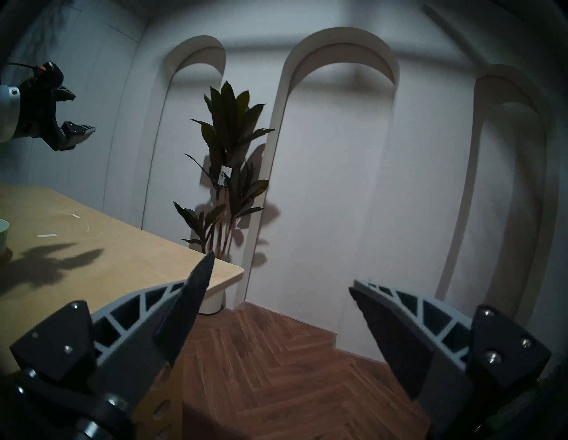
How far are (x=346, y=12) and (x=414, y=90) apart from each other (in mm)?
789

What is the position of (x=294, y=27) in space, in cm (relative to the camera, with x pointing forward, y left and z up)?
(140.9, -9.9, 144.2)

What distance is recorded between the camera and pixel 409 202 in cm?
123.9

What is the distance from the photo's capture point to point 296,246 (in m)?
1.67

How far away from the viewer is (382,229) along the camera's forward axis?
50.82 inches

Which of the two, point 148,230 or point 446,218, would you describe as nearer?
point 446,218

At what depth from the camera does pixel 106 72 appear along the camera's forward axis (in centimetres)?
165.6

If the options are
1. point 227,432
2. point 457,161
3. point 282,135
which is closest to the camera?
point 227,432

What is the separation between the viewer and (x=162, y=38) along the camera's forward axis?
1.79 m

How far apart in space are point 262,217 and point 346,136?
0.89 m

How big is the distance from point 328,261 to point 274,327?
617 mm

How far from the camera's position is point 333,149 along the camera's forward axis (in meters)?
1.55

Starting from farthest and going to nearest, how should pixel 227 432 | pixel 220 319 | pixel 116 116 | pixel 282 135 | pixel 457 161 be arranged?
pixel 116 116 > pixel 282 135 > pixel 220 319 > pixel 457 161 > pixel 227 432

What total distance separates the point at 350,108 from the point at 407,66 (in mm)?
466

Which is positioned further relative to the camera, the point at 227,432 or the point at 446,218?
the point at 446,218

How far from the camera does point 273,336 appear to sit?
1.40m

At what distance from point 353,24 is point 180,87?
1.65 metres

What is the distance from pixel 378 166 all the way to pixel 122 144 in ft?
7.71

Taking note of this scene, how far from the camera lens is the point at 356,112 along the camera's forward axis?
149.1cm

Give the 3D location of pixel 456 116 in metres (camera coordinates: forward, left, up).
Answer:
(1.130, -1.072, 0.637)

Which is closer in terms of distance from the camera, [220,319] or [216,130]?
[216,130]

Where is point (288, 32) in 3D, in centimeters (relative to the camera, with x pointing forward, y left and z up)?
(142.3, -5.9, 140.2)

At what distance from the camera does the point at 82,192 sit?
5.963ft
